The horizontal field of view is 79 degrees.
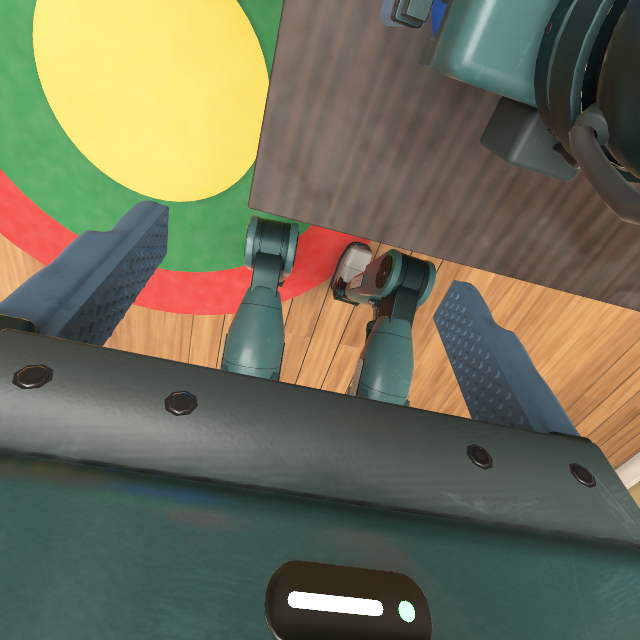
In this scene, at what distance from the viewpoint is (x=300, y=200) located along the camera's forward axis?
0.328 meters

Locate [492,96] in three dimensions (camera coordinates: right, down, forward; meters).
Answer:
(0.126, -0.164, 0.282)

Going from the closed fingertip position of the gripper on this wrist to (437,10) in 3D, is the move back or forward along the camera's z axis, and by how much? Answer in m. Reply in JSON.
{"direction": "forward", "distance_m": 0.089}

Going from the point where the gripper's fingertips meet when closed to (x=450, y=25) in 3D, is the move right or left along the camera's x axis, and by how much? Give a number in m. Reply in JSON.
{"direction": "right", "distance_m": 0.048}

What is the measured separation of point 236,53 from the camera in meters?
0.910

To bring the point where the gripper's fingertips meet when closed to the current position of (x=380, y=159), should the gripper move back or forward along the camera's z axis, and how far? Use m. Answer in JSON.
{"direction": "forward", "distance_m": 0.157}

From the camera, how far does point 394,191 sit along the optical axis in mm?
324

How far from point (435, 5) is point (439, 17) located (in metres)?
0.014

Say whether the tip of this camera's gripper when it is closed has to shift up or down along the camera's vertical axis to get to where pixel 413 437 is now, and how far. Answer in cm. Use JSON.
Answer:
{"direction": "down", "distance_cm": 4.1}

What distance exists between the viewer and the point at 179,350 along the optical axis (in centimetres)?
149.2

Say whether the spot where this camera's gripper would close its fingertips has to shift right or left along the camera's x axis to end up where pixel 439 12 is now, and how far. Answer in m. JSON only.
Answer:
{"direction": "right", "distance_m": 0.076}

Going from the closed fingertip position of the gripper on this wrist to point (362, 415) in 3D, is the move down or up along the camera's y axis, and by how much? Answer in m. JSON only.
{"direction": "down", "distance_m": 0.037}

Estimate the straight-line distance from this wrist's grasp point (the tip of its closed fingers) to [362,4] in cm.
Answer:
21.1

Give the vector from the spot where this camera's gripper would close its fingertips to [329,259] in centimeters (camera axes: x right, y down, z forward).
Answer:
(3.3, -17.6, 110.1)

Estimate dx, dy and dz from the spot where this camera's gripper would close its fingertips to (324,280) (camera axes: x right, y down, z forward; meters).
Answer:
(0.018, -0.112, 1.149)

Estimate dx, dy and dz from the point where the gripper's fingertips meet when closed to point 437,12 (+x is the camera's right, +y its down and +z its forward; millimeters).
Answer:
(76, -171, 89)

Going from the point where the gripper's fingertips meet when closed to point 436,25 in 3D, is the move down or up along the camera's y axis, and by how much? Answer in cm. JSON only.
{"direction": "up", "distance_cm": 16.9}

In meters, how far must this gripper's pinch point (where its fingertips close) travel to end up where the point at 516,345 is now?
0.077

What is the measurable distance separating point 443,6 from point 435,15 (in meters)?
0.018
